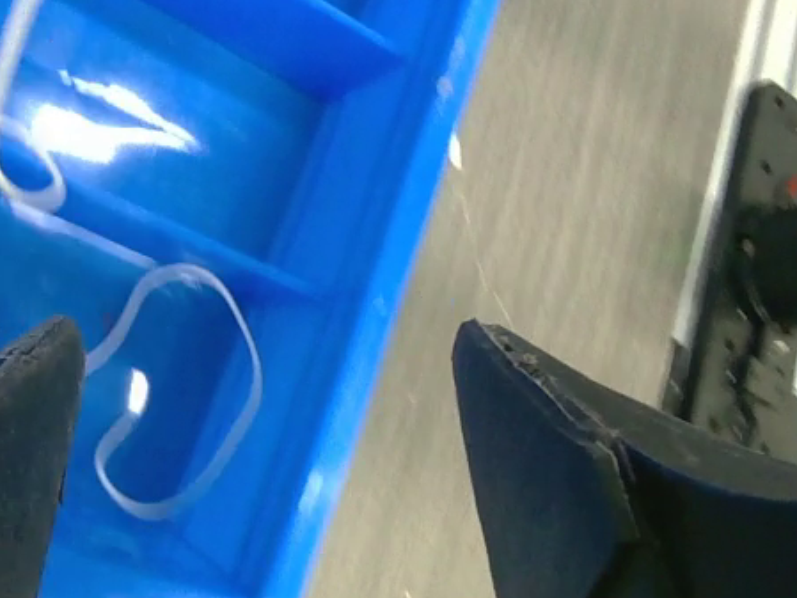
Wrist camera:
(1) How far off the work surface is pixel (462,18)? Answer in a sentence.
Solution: It's 86 mm up.
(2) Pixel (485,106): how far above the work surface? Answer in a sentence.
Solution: It's 0 mm up.
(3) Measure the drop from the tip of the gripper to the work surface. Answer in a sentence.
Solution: I'd estimate 122 mm.
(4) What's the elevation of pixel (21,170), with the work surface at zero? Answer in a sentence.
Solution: It's 27 mm up.
